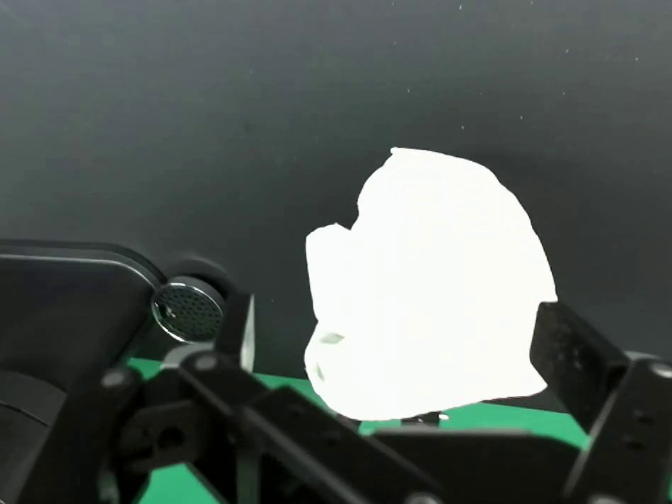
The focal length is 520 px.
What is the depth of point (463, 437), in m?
0.095
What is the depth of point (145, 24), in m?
0.456
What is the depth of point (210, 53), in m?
0.457
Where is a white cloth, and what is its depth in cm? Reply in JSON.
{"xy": [431, 278], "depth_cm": 33.0}
